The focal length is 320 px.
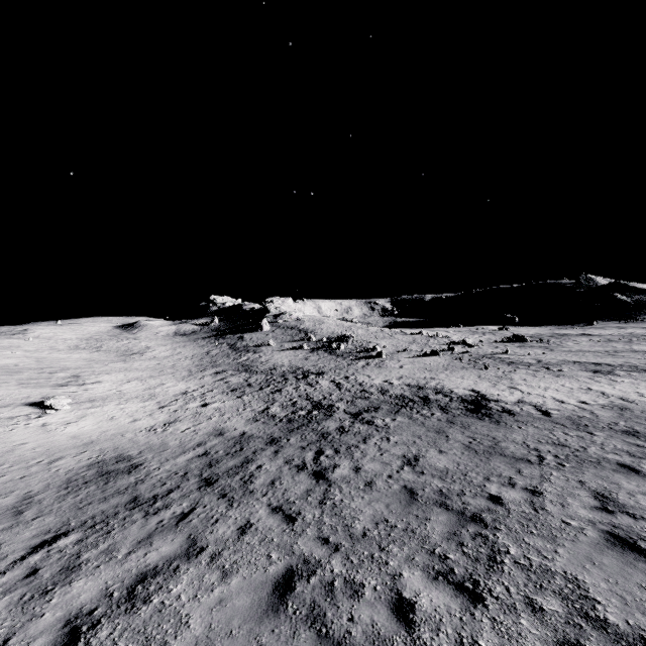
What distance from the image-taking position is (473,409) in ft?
56.6

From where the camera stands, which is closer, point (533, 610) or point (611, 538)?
point (533, 610)

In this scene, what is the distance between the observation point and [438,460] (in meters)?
10.4

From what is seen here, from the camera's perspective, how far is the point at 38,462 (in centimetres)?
1355

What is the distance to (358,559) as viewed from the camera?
230 inches

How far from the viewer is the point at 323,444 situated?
1357 centimetres

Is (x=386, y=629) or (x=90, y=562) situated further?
(x=90, y=562)

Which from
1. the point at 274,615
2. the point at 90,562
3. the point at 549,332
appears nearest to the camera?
the point at 274,615

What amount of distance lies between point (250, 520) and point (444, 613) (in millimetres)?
4821

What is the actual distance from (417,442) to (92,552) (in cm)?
1030

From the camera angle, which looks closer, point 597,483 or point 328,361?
point 597,483

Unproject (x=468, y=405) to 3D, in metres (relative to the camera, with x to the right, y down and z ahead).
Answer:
(8.28, 4.67, 18.34)

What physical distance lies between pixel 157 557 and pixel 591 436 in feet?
45.5

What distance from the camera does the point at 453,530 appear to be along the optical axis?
645 centimetres

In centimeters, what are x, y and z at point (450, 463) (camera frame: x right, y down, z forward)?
(396, 436, 1001)

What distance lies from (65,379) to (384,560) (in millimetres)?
40381

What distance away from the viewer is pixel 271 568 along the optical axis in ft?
19.1

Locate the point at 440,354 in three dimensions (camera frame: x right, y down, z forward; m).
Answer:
(15.69, 4.24, 43.09)

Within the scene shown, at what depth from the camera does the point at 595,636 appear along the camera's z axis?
392cm

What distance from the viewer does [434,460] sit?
10.4 m

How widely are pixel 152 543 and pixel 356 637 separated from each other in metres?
5.16

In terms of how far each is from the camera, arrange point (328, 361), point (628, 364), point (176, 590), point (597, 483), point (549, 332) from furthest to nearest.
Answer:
1. point (549, 332)
2. point (328, 361)
3. point (628, 364)
4. point (597, 483)
5. point (176, 590)

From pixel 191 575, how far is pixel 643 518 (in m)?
8.65
